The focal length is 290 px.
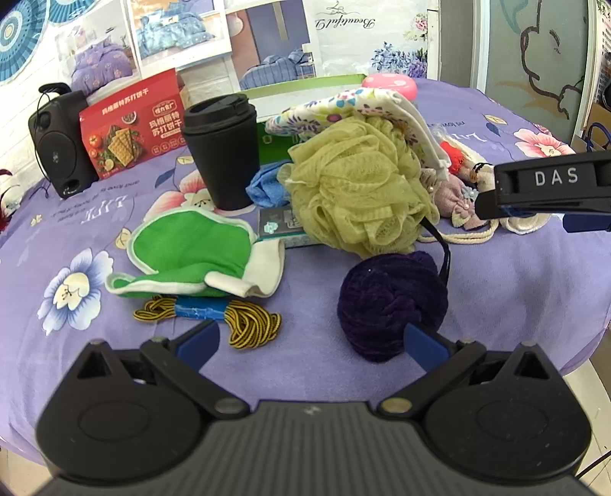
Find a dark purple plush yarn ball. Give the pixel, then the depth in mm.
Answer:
(391, 303), 161 mm

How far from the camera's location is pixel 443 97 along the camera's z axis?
0.55m

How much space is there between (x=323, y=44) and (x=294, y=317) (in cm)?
59.8

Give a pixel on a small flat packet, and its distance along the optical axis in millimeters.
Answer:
(283,225), 256 millimeters

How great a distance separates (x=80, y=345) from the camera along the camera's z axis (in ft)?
0.65

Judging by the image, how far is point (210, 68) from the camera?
50.0 centimetres

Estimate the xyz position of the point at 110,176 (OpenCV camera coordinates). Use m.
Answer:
(-0.411, -0.154, 0.449)

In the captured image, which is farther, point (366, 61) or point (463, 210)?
point (366, 61)

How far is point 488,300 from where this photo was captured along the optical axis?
0.20 metres

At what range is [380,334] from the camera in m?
0.16

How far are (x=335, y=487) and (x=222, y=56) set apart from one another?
0.66 m

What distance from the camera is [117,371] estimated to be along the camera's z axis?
0.203 ft

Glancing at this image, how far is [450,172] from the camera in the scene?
0.28 metres

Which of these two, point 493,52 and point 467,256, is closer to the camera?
point 467,256

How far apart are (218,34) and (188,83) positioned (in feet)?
0.44

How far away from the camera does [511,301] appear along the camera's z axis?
7.44 inches

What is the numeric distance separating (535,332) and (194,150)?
1.182ft

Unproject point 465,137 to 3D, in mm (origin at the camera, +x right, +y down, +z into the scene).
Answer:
(261, -200, 415)

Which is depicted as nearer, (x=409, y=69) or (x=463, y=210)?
(x=463, y=210)
